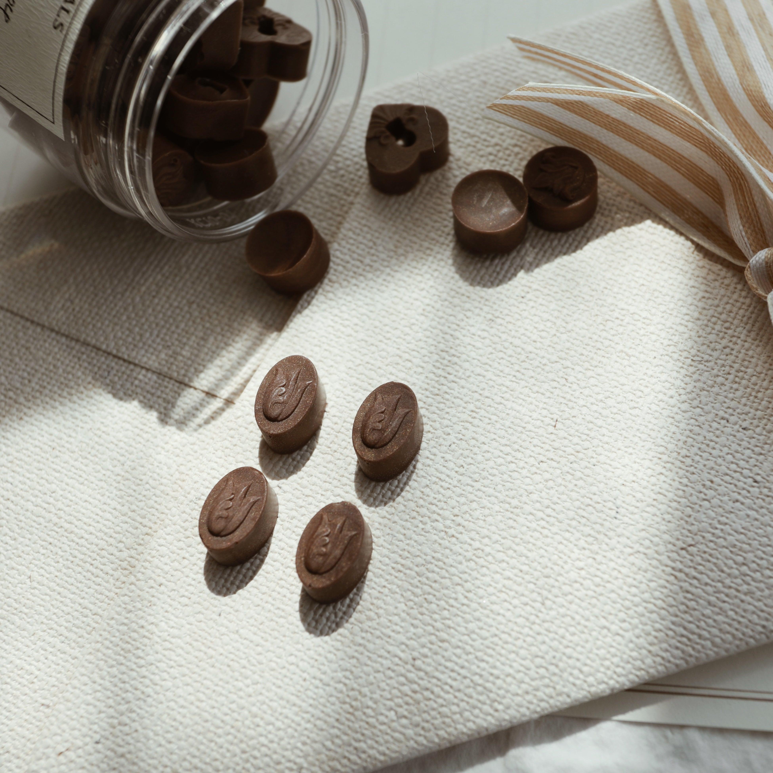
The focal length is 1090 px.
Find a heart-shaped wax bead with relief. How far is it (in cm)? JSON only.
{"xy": [404, 145], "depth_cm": 14.9}
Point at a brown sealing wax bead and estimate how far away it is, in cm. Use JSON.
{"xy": [238, 516], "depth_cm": 12.8}
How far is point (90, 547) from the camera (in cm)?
13.5
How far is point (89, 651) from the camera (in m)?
0.13
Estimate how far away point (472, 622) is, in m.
0.12
